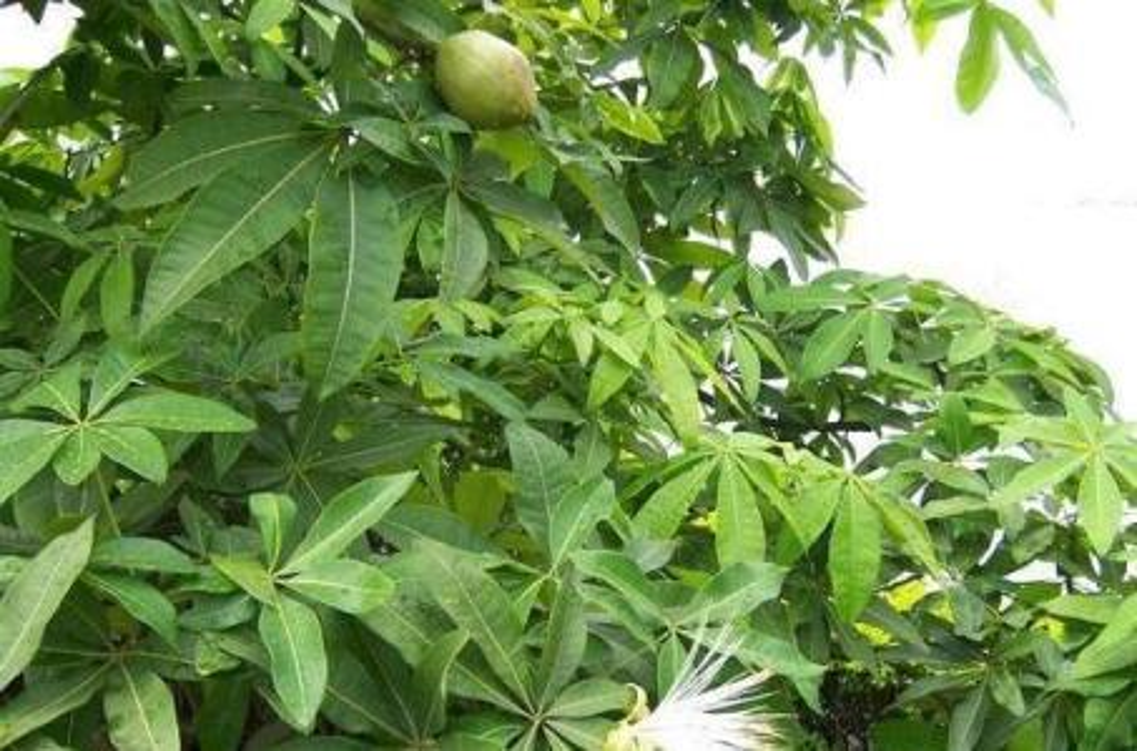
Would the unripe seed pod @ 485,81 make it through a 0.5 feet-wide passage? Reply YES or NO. YES.
